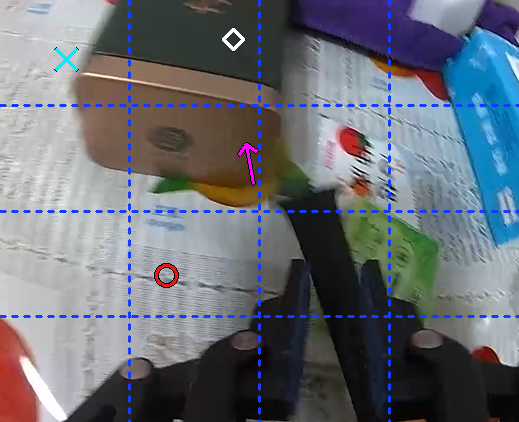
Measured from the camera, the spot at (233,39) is 0.13 metres away.
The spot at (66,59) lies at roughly 0.17 metres from the camera.
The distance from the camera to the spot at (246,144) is 0.14 metres.
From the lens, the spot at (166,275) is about 0.15 metres away.
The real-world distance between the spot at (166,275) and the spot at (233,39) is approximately 0.10 metres.
